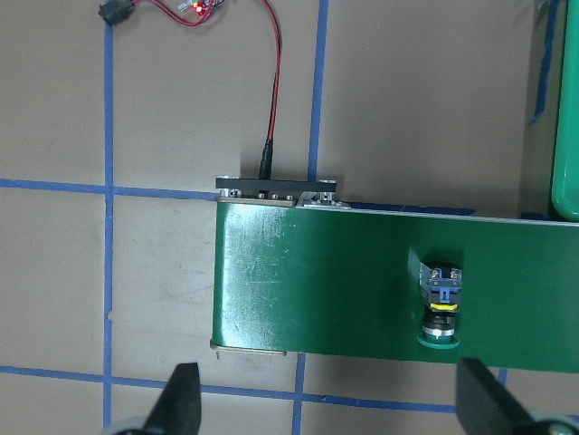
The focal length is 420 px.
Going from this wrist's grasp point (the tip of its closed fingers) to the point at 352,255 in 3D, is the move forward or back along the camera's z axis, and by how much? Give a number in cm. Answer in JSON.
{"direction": "forward", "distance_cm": 25.5}

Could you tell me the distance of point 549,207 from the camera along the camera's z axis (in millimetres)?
468

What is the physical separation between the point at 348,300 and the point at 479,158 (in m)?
0.22

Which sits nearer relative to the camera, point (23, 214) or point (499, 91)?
point (499, 91)

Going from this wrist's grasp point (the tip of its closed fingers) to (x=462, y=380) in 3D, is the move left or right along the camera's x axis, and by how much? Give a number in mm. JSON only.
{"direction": "right", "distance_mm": 44}

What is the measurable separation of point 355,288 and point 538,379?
27.2 cm

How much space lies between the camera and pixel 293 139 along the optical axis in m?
0.48

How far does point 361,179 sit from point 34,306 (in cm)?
42.9

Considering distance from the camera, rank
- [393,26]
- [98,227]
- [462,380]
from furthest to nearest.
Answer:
[98,227], [393,26], [462,380]

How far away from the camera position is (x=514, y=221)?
0.40m

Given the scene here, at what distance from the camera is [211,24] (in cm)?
46.7

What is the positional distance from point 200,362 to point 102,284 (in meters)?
0.15

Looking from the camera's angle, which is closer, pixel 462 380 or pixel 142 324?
pixel 462 380

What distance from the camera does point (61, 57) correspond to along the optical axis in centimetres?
48.0

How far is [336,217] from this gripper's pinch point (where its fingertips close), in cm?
26.0

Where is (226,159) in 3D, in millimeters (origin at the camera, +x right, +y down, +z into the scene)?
(-75, -69, 485)

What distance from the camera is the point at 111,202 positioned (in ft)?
1.64

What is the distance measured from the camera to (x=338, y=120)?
0.47 metres

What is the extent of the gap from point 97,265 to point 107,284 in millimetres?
26

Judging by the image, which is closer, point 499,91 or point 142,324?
point 499,91

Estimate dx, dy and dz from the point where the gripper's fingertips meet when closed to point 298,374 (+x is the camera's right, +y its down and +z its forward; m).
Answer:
(-0.004, 0.132, 0.351)

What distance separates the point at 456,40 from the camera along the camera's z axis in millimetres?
456

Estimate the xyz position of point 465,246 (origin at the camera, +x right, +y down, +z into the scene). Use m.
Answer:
(0.169, 0.026, 0.408)

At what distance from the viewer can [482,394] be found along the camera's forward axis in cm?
12.3

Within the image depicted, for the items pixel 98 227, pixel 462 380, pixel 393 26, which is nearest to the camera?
pixel 462 380

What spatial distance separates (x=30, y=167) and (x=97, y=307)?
7.32 inches

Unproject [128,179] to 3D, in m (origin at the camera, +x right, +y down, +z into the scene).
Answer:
(-0.193, -0.046, 0.494)
